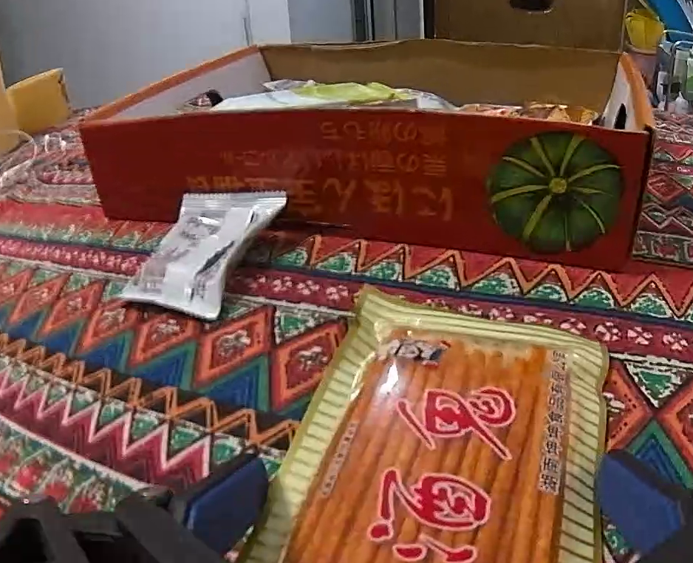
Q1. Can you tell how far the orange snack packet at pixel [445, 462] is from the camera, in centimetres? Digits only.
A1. 15

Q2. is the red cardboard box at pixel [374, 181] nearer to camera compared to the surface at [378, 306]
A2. No

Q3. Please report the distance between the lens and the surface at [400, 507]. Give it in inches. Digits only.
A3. 5

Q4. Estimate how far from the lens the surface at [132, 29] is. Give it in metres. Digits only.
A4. 2.94

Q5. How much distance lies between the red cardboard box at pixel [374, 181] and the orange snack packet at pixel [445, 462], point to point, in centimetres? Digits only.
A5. 15

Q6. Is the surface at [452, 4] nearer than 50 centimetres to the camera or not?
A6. No

